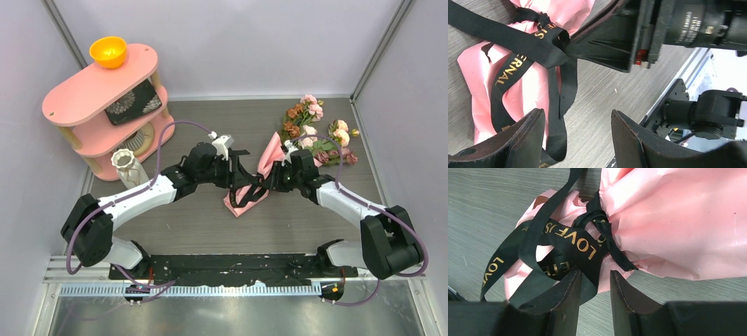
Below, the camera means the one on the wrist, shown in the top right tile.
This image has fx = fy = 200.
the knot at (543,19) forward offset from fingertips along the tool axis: 0.123 meters
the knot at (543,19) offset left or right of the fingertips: left by 0.039 meters
